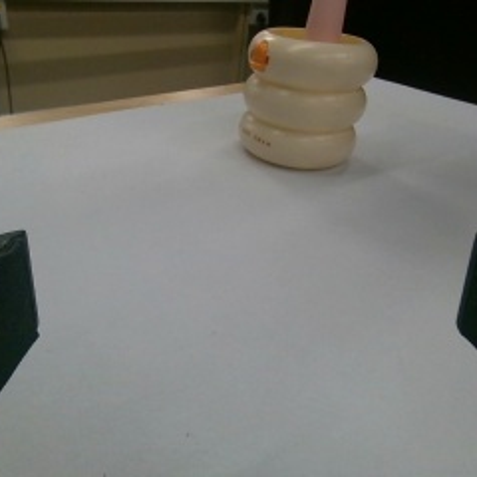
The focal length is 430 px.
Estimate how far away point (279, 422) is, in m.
0.165
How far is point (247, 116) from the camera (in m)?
0.378
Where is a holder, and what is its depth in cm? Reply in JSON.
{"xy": [305, 98], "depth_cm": 33.0}
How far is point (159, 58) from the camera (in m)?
1.668
